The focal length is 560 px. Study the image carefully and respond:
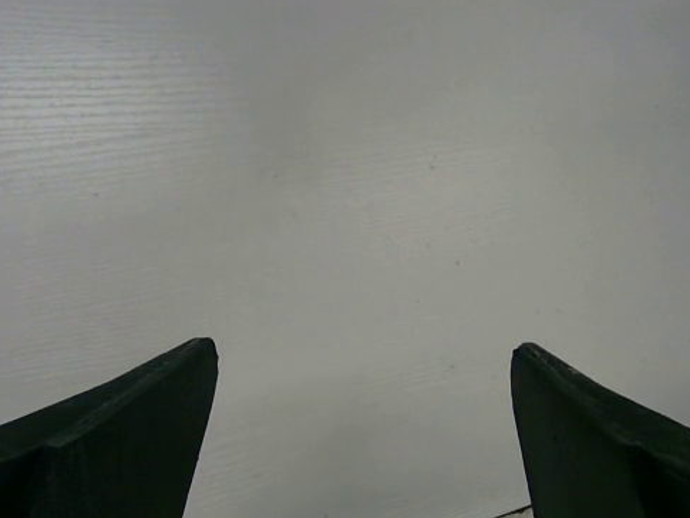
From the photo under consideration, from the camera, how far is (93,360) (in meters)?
0.32

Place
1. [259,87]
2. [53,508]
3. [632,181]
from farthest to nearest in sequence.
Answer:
[632,181] > [259,87] > [53,508]

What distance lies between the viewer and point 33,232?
315 millimetres

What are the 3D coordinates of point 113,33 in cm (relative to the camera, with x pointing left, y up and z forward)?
(13.0, 12.6, 32.6)

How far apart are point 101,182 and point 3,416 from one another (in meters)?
0.14

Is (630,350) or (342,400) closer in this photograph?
(342,400)

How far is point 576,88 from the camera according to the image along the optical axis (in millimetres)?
411

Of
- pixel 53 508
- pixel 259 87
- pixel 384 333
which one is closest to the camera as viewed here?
pixel 53 508

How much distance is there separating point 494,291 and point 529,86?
0.15m

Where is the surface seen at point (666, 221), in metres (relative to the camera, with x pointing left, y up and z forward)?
(-0.262, 0.031, 0.437)

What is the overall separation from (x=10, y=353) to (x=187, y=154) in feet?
0.48

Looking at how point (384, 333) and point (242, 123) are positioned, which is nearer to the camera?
point (242, 123)

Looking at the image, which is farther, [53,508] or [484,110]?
[484,110]

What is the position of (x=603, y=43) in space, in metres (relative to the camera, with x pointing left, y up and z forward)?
(-0.197, 0.164, 0.418)

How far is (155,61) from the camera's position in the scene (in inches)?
13.06

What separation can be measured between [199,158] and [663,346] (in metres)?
0.39

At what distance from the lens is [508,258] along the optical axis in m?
0.40

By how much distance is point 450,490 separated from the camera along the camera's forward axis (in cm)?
38.7

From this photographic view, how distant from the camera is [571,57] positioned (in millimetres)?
410

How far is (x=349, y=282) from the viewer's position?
0.36m

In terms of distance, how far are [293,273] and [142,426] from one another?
9.84 inches

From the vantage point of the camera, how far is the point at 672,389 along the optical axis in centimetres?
44.2

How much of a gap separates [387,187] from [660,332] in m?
0.26
